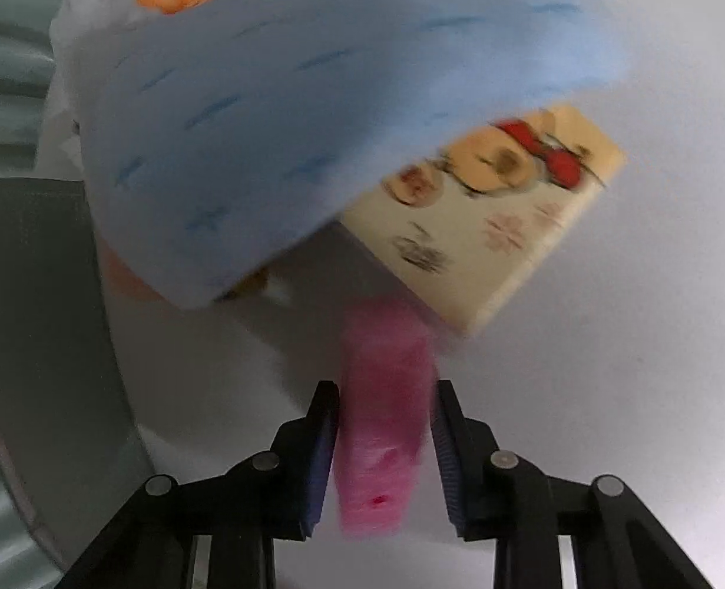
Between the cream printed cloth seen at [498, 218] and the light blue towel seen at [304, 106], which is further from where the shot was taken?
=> the cream printed cloth
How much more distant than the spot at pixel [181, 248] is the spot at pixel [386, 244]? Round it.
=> 3cm
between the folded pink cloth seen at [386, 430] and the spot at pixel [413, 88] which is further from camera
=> the folded pink cloth seen at [386, 430]
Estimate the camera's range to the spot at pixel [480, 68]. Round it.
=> 6cm
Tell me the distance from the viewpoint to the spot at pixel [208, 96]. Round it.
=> 7cm
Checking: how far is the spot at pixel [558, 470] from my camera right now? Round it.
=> 11cm
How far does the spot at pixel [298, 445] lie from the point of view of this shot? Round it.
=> 9cm
